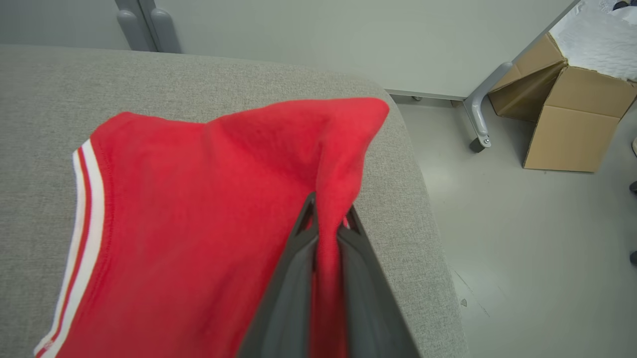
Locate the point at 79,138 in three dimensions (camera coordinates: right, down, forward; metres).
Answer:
(-0.216, -0.034, 0.211)

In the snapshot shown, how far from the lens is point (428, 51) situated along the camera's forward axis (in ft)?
2.037

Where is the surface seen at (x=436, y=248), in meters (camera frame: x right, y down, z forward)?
(0.124, 0.076, 0.256)

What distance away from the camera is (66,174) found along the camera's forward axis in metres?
0.195

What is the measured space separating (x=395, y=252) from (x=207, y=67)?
11.89 inches

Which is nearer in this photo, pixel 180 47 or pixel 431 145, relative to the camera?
pixel 180 47

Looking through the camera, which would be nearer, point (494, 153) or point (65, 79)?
point (65, 79)

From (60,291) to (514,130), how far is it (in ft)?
3.744

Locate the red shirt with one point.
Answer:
(198, 209)

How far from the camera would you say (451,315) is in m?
0.228

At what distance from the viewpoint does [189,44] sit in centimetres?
53.4

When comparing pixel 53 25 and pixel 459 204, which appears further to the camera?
pixel 459 204

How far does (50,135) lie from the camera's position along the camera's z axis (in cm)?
20.5

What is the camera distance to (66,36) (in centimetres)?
46.6

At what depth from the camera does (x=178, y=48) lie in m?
0.535

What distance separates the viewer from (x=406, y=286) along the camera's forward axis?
0.225 m

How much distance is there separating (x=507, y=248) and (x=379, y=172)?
59.2 cm
